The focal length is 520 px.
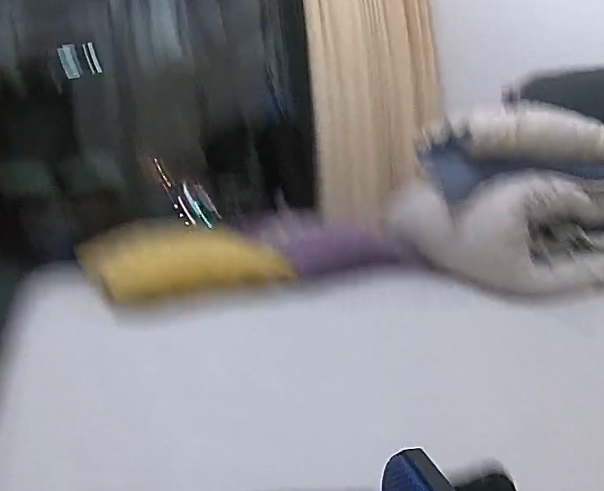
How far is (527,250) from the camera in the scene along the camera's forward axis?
1.188m

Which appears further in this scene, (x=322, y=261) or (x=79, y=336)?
(x=322, y=261)

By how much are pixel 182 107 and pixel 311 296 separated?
1.732m

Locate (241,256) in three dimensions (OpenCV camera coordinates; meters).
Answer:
(-0.128, 0.024, 1.103)

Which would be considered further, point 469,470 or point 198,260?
point 198,260

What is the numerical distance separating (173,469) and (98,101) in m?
2.303

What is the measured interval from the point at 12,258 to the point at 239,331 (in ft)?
6.350

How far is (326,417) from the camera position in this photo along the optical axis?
58.7 cm

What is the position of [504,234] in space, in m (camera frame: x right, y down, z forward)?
(0.497, -0.039, 1.198)

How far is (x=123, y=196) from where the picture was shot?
249.9 centimetres

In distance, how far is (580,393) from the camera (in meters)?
0.640

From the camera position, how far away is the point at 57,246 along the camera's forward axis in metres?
2.403

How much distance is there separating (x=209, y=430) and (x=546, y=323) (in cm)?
71.9

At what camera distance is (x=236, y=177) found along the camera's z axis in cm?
268.1

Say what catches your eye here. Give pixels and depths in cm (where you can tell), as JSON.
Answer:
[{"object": "white bed", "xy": [353, 383], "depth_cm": 67.9}, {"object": "dark window", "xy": [118, 89]}]

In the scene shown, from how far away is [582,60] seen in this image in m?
1.914

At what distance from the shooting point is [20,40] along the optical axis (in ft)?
7.026

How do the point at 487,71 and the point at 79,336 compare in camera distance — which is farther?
the point at 487,71
